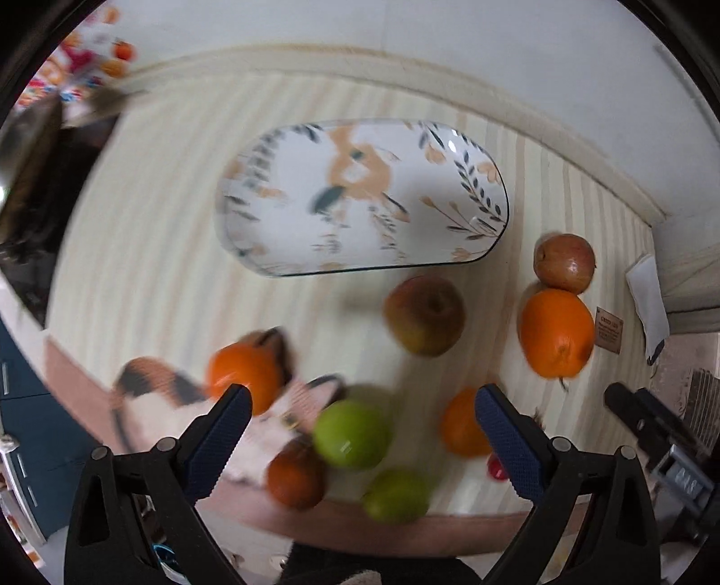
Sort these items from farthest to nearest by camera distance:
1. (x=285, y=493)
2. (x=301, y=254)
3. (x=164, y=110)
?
(x=164, y=110), (x=301, y=254), (x=285, y=493)

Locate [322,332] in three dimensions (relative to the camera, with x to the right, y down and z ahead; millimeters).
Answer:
(-31, 22, 220)

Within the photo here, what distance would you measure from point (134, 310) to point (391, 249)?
0.263 m

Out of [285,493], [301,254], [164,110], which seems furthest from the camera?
[164,110]

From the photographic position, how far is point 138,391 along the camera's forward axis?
204mm

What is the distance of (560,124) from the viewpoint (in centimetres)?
21.6

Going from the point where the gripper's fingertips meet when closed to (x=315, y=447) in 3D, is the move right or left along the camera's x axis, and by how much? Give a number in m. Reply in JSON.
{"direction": "left", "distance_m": 0.038}

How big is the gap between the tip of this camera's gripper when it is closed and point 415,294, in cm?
7.8

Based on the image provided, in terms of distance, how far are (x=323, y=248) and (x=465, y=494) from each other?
26.4 centimetres

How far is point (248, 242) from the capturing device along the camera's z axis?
8.55 inches

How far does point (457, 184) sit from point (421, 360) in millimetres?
162

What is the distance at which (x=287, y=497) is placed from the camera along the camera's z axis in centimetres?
16.5

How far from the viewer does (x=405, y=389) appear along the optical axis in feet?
0.713

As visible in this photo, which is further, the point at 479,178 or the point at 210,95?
the point at 210,95

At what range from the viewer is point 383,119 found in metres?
0.246

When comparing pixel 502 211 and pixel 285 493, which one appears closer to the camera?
pixel 285 493

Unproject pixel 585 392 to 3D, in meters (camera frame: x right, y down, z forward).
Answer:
(0.252, 0.099, 0.223)

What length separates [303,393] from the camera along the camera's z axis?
0.700 feet

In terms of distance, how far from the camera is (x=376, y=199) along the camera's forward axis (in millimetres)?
227

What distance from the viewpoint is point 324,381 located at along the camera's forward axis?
0.707 ft

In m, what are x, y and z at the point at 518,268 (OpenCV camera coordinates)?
(0.152, -0.035, 0.234)

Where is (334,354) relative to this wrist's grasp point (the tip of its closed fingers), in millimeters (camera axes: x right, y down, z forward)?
(-22, 5, 88)

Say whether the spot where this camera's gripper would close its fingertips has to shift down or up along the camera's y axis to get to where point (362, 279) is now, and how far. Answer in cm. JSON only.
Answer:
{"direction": "up", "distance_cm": 5.6}

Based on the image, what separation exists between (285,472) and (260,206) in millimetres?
219

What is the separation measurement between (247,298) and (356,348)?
0.101 meters

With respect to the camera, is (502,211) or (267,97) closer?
(502,211)

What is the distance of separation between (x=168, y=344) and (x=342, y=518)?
23.1 centimetres
